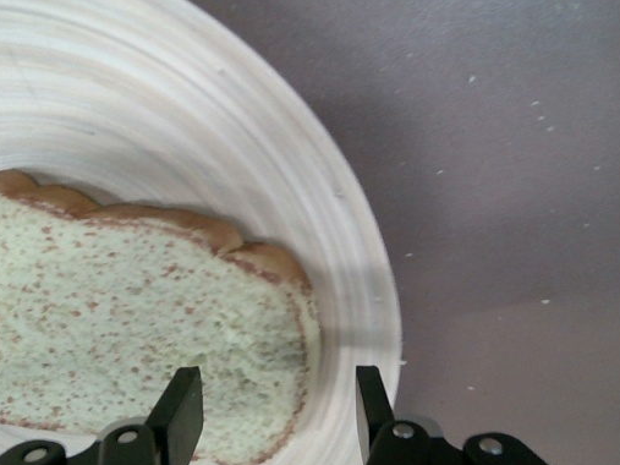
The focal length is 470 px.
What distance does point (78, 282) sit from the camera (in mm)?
180

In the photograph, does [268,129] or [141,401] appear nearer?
[268,129]

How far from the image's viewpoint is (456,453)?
0.114m

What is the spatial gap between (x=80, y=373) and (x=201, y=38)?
0.141 metres

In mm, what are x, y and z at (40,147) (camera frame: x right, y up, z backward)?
(-107, 34, -186)

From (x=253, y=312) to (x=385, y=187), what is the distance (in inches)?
3.04

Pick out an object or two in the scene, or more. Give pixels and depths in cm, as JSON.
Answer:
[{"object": "bread", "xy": [136, 301], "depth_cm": 18.1}, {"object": "plate", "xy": [98, 80], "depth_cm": 17.0}]

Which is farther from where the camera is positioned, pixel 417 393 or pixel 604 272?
pixel 417 393

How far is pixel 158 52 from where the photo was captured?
16.1cm

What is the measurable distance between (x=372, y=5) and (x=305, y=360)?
140mm

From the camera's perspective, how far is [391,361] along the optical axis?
18.6 cm

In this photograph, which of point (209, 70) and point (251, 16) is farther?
point (251, 16)

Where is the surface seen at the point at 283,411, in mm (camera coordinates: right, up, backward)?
(-11, -72, -192)

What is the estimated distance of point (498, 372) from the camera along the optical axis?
23.1 cm

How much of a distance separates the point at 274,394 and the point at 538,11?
0.182 meters

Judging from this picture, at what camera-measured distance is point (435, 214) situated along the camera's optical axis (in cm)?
20.7

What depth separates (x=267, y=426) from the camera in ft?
0.639

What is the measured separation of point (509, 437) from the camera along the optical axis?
109 millimetres
